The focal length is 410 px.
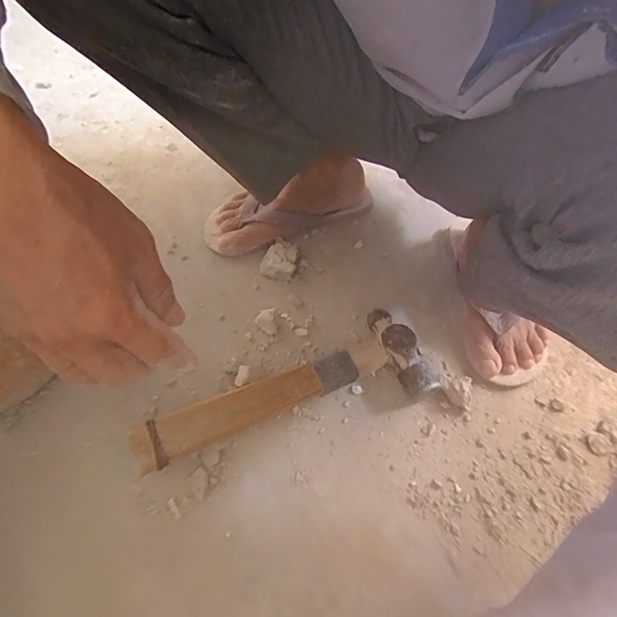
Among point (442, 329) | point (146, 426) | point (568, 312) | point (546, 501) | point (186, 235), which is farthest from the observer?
point (186, 235)

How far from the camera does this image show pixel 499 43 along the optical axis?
0.226 m

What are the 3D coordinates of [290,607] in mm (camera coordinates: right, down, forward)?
(-14, 239, 324)

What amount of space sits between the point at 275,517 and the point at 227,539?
0.145 feet

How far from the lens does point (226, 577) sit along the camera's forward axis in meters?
0.328

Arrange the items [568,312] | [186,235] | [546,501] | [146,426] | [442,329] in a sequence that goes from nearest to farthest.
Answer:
[568,312], [146,426], [546,501], [442,329], [186,235]

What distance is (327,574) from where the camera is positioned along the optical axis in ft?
1.114

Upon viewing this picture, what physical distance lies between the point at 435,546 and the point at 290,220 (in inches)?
15.42

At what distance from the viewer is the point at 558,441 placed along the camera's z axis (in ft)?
1.359

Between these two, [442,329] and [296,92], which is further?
[442,329]

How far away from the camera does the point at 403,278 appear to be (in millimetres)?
530

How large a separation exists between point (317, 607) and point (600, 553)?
21.1 centimetres

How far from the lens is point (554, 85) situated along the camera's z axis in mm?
224

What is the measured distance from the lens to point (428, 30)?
0.238 m

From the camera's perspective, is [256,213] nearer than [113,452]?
No

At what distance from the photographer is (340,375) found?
16.11 inches

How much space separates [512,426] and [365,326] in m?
0.186

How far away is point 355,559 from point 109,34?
17.58 inches

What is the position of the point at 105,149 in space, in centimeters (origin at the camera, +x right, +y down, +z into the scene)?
(-31.8, -24.9, 63.3)

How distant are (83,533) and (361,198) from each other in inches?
19.89

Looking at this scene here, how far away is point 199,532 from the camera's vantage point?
0.343 metres

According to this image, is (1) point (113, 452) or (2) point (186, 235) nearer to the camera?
(1) point (113, 452)

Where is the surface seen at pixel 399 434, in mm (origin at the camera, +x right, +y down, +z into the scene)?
(92, 128, 410)
